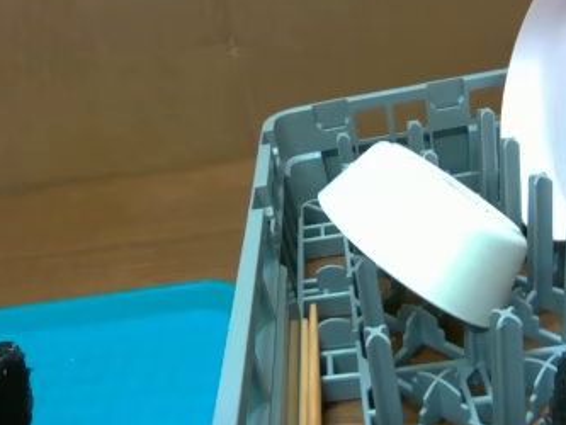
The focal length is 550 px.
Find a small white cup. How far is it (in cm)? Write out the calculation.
Location: (435, 235)
Endpoints: (345, 172), (510, 289)
Apparent span = √((510 − 345)² + (289 − 172)²) = 202 px
True span ≈ 10.1 cm
Depth = focal length × true span ÷ apparent span = 550 × 10.1 ÷ 202 = 27.5 cm
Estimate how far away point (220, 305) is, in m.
0.409
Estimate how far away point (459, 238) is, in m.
0.257
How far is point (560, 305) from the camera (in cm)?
33.4
